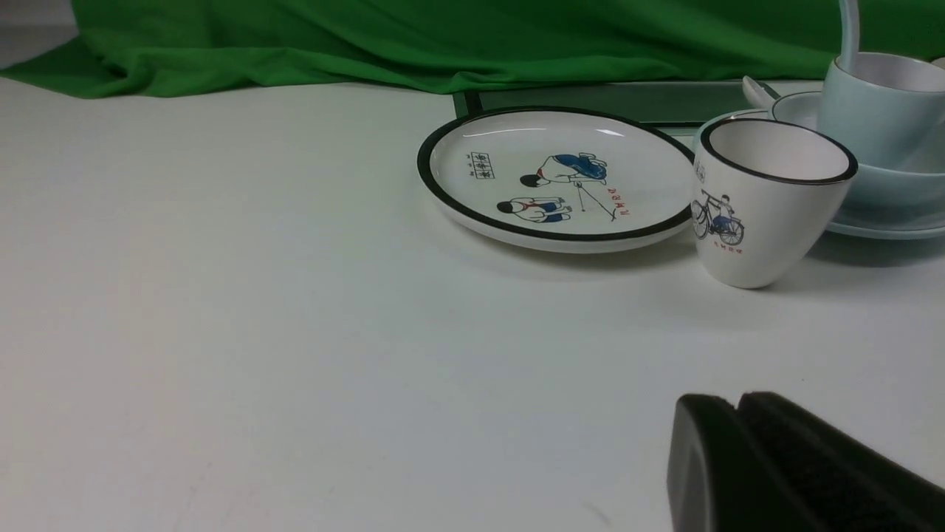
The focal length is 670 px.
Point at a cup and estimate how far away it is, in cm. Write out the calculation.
Position in the image: (779, 161)
Edges: (755, 287), (782, 123)
Size in pixels = √((782 - 755)² + (287 - 123)²) = 166 px
Actual size ≈ 9.2 cm
Depth = focal length × actual size / size in pixels = 670 × 9.2 / 166 = 37.1 cm
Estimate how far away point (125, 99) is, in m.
0.539
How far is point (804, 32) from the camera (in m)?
0.625
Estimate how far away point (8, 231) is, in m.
0.385
